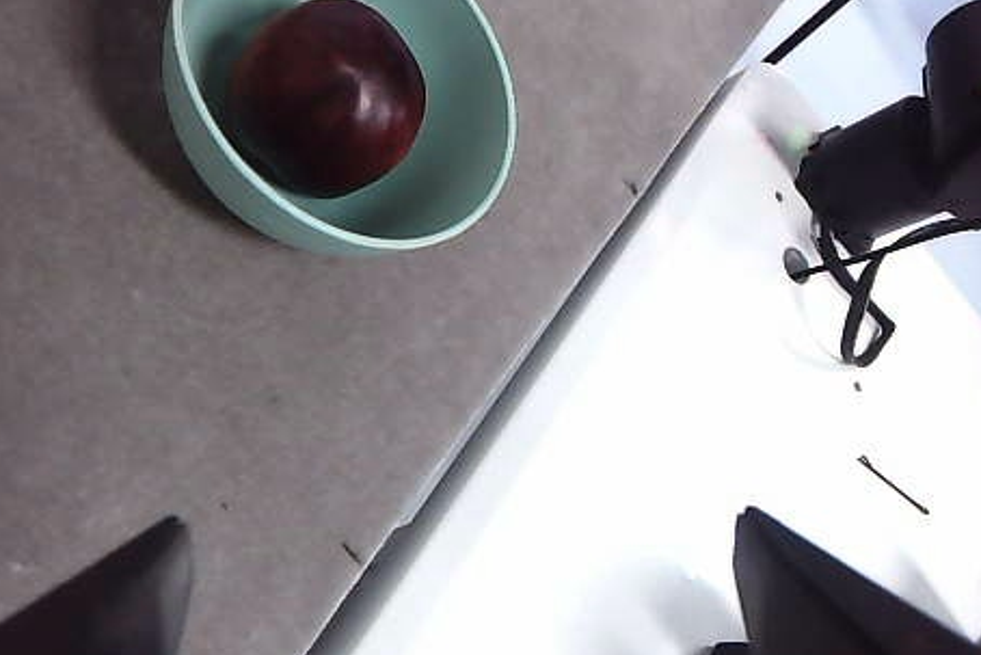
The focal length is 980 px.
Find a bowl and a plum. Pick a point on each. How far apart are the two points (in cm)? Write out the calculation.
Bowl: at (482, 195), depth ~ 32.0 cm
Plum: at (325, 96), depth ~ 29.7 cm
Offset in the image plane ~ 5.6 cm
Depth offset = 32.0 - 29.7 = 2.3 cm
Distance = sqrt(offset in the image plane**2 + depth offset**2) = sqrt(5.6**2 + 2.3**2) = 6.1 cm
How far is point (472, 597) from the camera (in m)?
0.340
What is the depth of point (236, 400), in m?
0.311
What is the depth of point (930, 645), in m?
0.087
